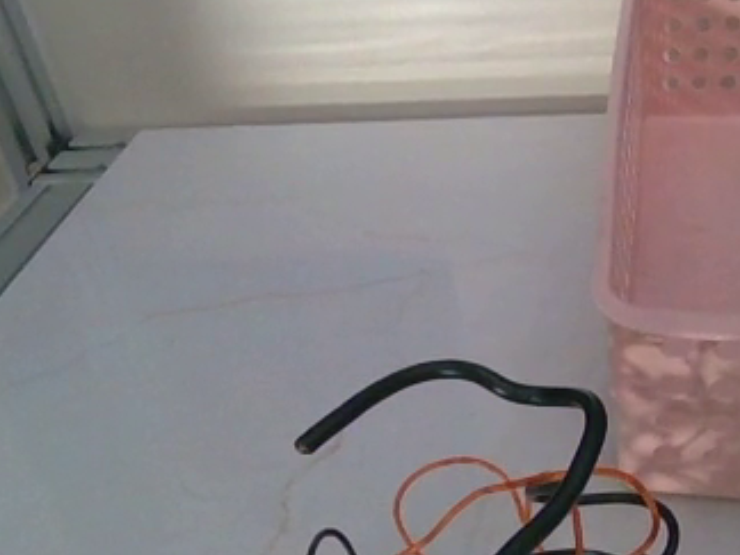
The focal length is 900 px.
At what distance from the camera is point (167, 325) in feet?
1.332

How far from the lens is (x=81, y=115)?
0.631 meters

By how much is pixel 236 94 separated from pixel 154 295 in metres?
0.209

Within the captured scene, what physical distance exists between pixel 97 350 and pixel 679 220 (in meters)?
0.266

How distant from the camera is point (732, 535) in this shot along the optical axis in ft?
0.878

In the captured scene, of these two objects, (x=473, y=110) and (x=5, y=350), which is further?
(x=473, y=110)

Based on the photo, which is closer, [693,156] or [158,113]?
[693,156]

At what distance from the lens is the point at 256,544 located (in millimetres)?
298

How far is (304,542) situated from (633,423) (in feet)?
0.375

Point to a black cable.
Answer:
[448, 368]

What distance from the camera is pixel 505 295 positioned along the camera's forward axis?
1.263 ft

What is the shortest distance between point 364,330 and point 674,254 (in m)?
0.138

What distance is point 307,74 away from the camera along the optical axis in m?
0.574

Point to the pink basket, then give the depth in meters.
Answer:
(727,327), 0.225 meters

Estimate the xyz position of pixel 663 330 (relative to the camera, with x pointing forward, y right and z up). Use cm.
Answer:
(23.0, 7.7, -1.4)

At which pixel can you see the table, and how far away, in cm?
(181, 373), 37.8 cm

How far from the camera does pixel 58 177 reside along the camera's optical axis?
0.591 metres

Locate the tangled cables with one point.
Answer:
(613,542)

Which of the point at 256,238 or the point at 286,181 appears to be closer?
the point at 256,238

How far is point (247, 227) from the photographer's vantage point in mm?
465

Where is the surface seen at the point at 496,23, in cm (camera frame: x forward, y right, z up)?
(52.8, 7.5, 14.8)
